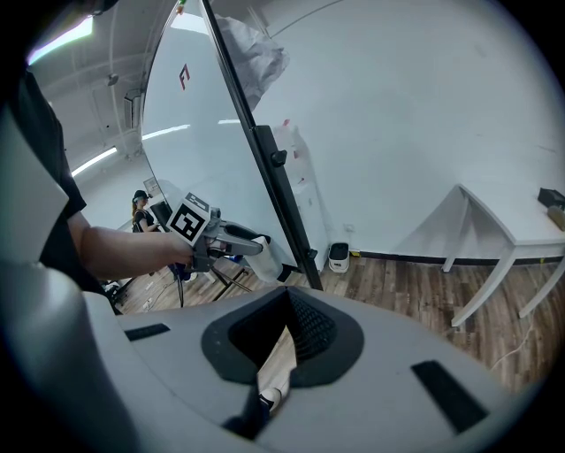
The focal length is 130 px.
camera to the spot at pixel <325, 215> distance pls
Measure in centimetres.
122.1
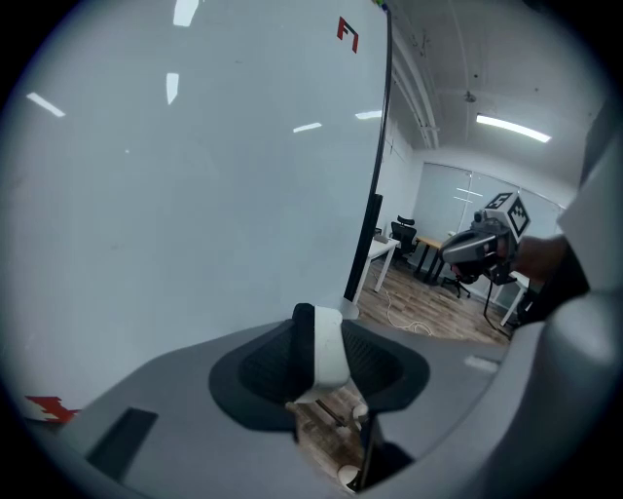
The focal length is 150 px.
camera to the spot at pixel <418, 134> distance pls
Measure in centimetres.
233.0
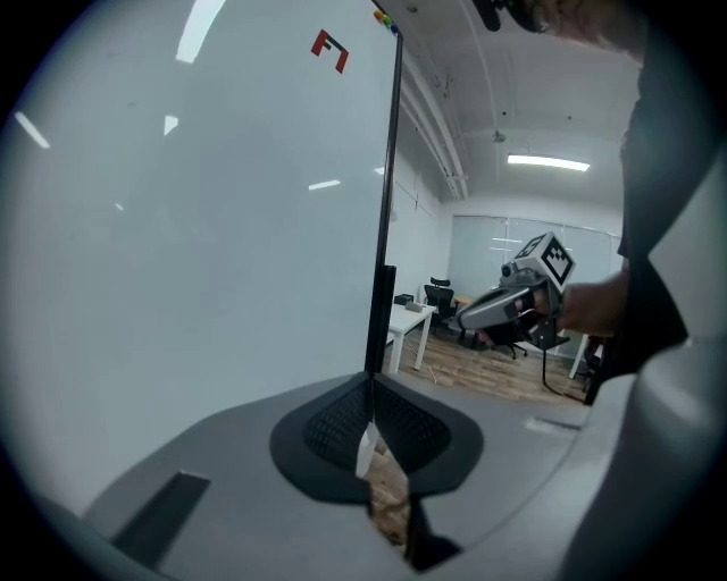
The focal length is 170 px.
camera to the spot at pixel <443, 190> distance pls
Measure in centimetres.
310.9
